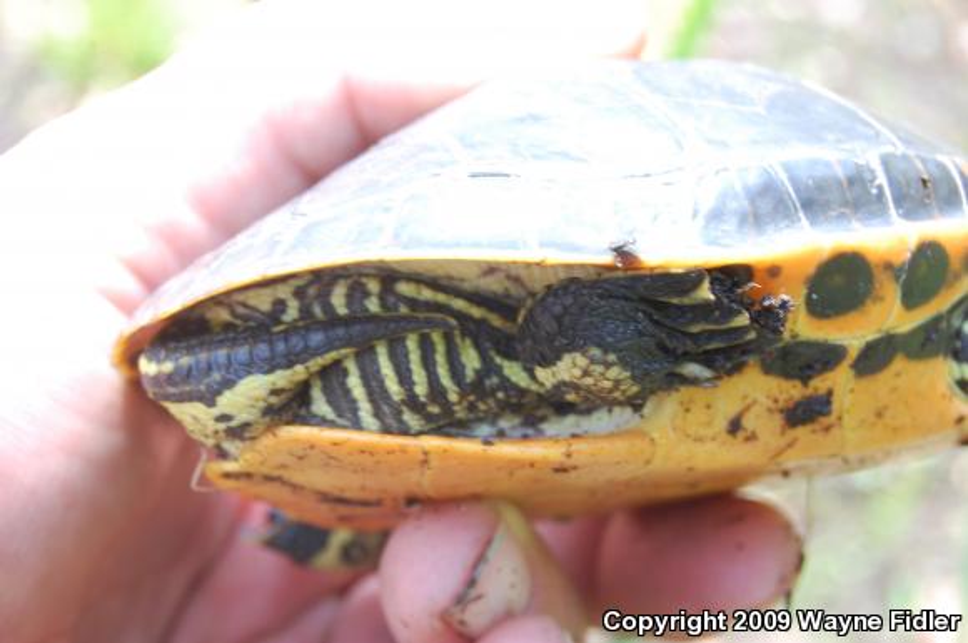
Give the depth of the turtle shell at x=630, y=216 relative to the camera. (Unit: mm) Approx. 186 mm
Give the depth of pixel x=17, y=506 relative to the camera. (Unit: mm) Approx. 210 mm
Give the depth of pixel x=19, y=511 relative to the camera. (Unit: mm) Approx. 211 mm
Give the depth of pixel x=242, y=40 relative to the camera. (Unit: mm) Approx. 263 mm
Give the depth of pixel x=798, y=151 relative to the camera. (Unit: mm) Approx. 198 mm
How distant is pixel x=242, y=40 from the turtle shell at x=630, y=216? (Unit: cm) Approx. 10.4 cm
